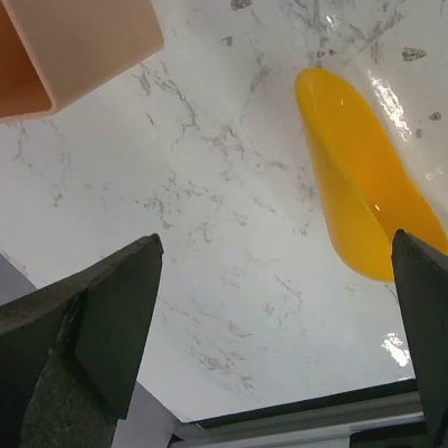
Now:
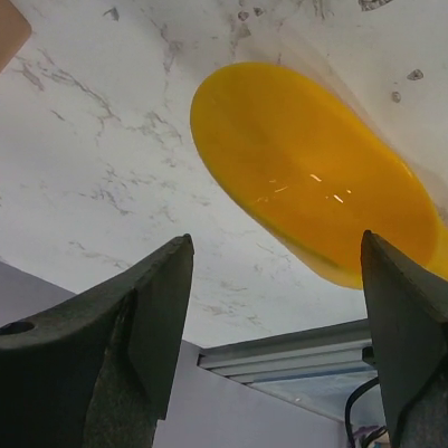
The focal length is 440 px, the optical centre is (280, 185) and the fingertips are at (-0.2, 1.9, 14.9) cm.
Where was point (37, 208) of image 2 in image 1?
[89, 212]
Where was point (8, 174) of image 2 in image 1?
[80, 172]
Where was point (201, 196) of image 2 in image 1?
[242, 214]
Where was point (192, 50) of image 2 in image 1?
[276, 76]
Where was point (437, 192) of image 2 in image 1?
[446, 227]
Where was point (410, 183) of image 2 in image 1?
[427, 212]
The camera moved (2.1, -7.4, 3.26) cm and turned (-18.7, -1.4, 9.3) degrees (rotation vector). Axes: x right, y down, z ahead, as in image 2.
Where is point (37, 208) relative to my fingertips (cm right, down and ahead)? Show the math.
Same point in image 1: (89, 212)
Lens distortion: small
Corrected for the turn = (89, 212) rotated by (18.7, 1.4, -9.3) degrees = (93, 97)
Parallax in y = 97 - 208 = -111 px
Pixels from centre = 97 - 185 = -88 px
Depth = (focal length * move down - pixels from centre * move ahead) / parallax = (440 * (-7.4) - (-88) * 3.26) / (-111) = (-3256 - (-286.88)) / (-111) = -2969.12 / (-111) = 26.7 cm
Right of the camera: about -14.9 cm
Down from the camera: about 1.4 cm
From the fingertips = (right, down, depth) - fingertips = (-14.9, 1.4, 26.7) - (-0.2, 1.9, 14.9) = (-14.7, -0.5, 11.8) cm
Would closing now pinch that exact spot? no
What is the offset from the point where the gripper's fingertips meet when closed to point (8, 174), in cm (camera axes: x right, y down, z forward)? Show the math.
Same point in image 1: (80, 172)
Lens distortion: small
Corrected for the turn = (80, 172) rotated by (18.7, 1.4, -9.3) degrees = (71, 57)
Parallax in y = 57 - 174 = -117 px
Pixels from centre = 57 - 185 = -128 px
Depth = (focal length * move down - pixels from centre * move ahead) / parallax = (440 * (-7.4) - (-128) * 3.26) / (-117) = (-3256 - (-417.28)) / (-117) = -2838.72 / (-117) = 24.3 cm
Right of the camera: about -15.2 cm
Down from the camera: about -0.6 cm
From the fingertips = (right, down, depth) - fingertips = (-15.2, -0.6, 24.3) - (-0.2, 1.9, 14.9) = (-15.0, -2.5, 9.4) cm
Would closing now pinch that exact spot? no
